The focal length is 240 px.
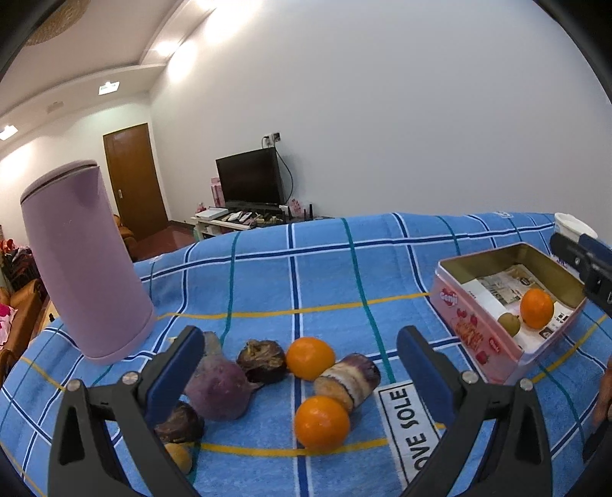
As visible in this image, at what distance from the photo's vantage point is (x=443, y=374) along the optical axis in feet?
0.216

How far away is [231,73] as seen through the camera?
1551mm

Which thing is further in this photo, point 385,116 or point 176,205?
point 176,205

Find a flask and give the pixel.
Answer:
(84,264)

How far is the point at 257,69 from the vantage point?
138.3 cm

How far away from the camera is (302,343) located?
0.180 meters

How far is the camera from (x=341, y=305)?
257 mm

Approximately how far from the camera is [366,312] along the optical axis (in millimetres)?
242

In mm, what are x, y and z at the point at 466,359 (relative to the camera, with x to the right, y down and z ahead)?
(151, 89, 159)

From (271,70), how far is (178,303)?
5.976 ft

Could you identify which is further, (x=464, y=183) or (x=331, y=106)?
(x=331, y=106)

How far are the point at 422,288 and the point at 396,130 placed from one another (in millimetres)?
1163

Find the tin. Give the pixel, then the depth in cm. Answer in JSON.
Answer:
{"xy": [478, 344], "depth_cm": 15.2}

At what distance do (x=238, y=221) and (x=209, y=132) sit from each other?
1198mm

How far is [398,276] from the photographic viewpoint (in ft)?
0.898

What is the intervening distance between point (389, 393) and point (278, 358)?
0.094 meters

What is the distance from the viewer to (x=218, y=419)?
131 millimetres

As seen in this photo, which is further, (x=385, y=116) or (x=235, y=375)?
(x=385, y=116)

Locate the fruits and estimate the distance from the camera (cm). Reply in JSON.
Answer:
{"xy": [310, 358], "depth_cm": 17.1}

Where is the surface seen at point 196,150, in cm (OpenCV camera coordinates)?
(-124.8, -134.6, 239.4)
